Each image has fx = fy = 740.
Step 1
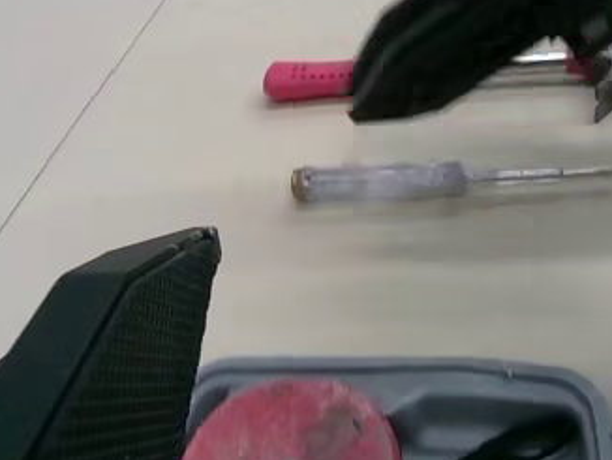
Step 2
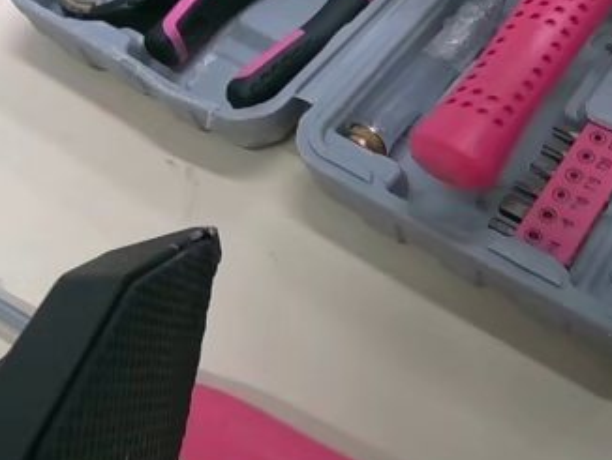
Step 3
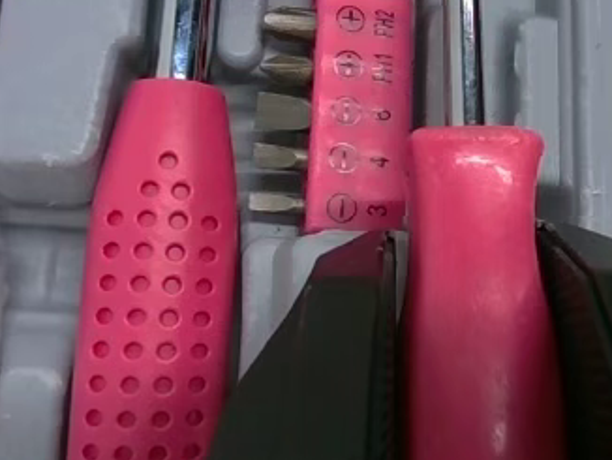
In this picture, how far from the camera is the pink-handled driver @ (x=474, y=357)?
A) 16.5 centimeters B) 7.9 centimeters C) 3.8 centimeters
B
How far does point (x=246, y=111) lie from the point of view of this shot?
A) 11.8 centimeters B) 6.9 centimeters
A
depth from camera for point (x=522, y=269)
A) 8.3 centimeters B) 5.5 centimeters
A
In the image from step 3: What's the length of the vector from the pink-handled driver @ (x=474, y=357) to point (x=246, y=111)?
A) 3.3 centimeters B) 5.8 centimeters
B
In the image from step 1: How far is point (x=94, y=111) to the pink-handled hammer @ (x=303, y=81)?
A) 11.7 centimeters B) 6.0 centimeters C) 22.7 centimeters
A
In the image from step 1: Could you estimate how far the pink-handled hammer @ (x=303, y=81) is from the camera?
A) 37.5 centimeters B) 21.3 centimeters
A
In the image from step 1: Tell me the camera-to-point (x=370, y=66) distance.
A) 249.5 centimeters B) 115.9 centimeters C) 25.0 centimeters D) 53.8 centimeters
C
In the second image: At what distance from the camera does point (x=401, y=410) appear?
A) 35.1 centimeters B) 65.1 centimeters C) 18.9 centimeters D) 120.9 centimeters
C
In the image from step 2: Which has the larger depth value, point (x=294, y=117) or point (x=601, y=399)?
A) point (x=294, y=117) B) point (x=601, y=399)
A
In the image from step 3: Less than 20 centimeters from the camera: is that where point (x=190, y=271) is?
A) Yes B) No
A
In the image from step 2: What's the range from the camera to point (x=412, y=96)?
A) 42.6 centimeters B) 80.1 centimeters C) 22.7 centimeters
C
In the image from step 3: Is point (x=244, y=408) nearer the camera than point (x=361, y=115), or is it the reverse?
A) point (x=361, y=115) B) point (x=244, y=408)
B
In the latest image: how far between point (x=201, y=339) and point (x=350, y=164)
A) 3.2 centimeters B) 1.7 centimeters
A
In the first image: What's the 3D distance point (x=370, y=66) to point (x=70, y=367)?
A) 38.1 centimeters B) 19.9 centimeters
B
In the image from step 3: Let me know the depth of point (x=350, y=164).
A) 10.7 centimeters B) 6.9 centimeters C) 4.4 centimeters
A
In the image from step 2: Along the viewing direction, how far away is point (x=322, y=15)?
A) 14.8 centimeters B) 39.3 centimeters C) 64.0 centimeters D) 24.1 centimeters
D
